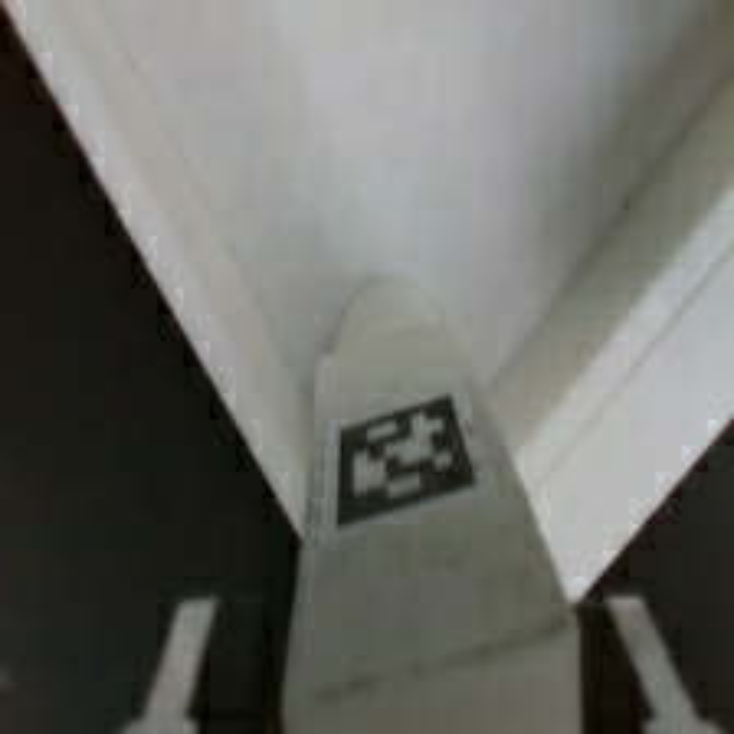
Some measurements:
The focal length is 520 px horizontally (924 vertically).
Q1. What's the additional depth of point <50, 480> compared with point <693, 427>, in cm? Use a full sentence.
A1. With point <693, 427> set to zero depth, point <50, 480> sits at 2.7 centimeters.

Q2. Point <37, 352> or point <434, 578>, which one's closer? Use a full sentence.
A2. Comparing how far point <434, 578> and point <37, 352> are from the camera, the nearer is point <434, 578>.

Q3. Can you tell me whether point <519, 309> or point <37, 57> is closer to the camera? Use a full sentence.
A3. When point <519, 309> and point <37, 57> are compared by distance to the camera, the closer is point <37, 57>.

